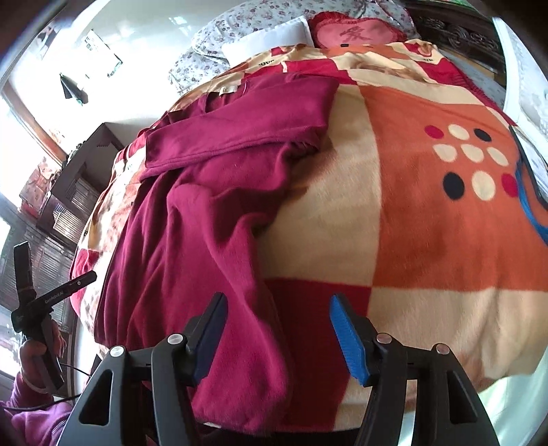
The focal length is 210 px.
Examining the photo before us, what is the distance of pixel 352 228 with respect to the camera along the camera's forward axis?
167mm

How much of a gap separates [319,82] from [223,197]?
226 mm

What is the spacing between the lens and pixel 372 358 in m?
0.066

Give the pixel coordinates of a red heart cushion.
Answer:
(352, 33)

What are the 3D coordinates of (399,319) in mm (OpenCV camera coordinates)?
(88, 55, 124)

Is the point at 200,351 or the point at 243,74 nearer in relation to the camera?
the point at 200,351

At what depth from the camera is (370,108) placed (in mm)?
239

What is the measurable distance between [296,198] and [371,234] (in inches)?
3.11

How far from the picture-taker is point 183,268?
20.7 cm

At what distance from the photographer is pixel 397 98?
0.229m

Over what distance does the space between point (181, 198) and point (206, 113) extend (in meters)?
0.198

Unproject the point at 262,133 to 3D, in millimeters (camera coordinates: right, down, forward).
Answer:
(-17, -134, 237)

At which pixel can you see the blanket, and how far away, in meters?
[427, 223], 0.153 meters

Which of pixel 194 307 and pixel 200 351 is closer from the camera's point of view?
pixel 200 351

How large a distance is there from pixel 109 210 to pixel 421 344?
24.05 inches

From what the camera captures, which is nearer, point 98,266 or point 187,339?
point 187,339

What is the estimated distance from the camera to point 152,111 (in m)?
1.230

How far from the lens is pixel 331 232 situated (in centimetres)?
16.9

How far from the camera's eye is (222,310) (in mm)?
107
